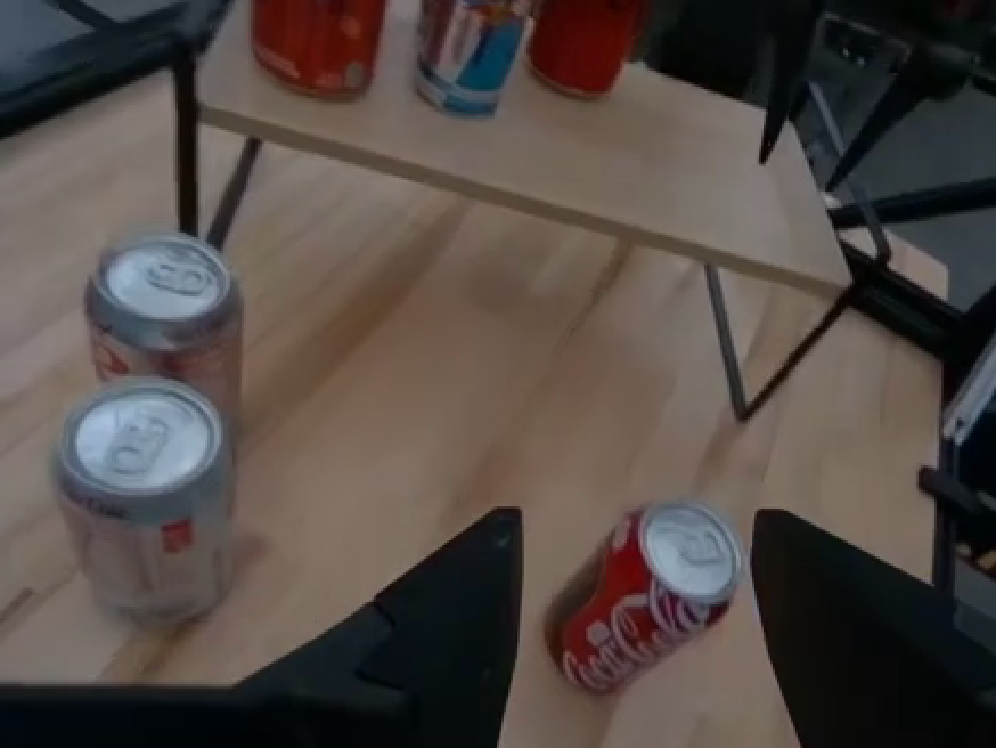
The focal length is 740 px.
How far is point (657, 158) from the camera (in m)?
0.486
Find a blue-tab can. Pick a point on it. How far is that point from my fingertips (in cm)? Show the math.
Where the fingertips would meet: pixel (642, 546), depth ≈ 11.0 cm
Blue-tab can: pixel (450, 44), depth ≈ 40.1 cm
Ahead = object depth - fingertip depth = 40.1 - 11.0 = 29.1 cm
Right of the fingertips ≈ -7.8 cm
Down from the fingertips ≈ -22.2 cm
Distance = √(ahead² + right² + down²) = √(29.1² + (-7.8)² + (-22.2)²) = 37.4 cm
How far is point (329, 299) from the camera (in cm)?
50.9
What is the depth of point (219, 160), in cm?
55.0
